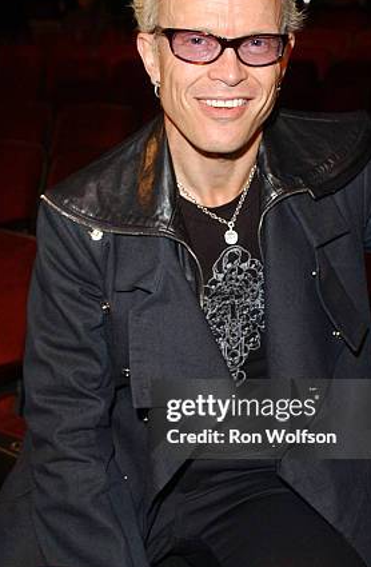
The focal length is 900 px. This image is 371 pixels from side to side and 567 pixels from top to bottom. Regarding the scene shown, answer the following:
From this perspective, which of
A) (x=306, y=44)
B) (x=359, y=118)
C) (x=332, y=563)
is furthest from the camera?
(x=306, y=44)

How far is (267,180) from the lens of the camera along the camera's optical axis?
1257 mm

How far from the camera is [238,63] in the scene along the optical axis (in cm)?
113

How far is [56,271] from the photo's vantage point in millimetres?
1216

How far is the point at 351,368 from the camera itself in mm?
1265

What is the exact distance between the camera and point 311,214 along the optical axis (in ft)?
4.09

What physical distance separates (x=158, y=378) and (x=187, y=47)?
0.44 m

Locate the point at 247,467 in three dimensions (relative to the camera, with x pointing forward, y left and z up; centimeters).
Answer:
(127, -9, -26)

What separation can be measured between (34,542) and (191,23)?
72 cm

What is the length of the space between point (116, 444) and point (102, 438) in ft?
0.18

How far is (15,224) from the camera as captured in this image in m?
2.61

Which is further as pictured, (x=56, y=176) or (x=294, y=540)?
(x=56, y=176)

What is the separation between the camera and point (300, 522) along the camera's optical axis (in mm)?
1183

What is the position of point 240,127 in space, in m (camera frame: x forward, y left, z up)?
(1.17, -0.07, 0.20)

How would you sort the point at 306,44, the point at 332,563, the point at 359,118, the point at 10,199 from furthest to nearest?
the point at 306,44, the point at 10,199, the point at 359,118, the point at 332,563

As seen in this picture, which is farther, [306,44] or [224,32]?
[306,44]

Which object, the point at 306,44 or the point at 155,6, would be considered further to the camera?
the point at 306,44

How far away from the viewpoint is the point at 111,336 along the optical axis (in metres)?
1.25

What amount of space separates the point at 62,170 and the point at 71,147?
1.64 feet

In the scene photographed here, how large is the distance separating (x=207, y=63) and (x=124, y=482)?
58 cm

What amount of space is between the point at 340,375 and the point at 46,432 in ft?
1.37

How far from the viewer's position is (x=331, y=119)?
136cm

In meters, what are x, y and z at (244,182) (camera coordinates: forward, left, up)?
(1.29, -0.09, 0.15)
